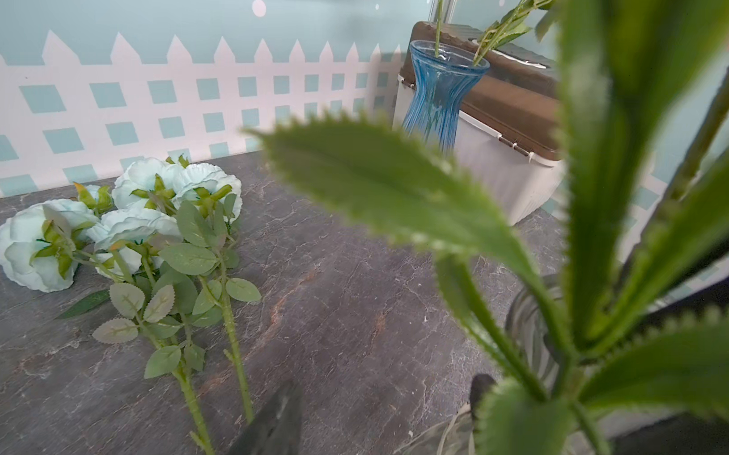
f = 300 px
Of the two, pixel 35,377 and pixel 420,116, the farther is pixel 420,116.
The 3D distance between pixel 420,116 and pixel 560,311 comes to 37 cm.
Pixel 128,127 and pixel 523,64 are 58 cm apart.
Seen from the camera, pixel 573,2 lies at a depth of 5 cm.
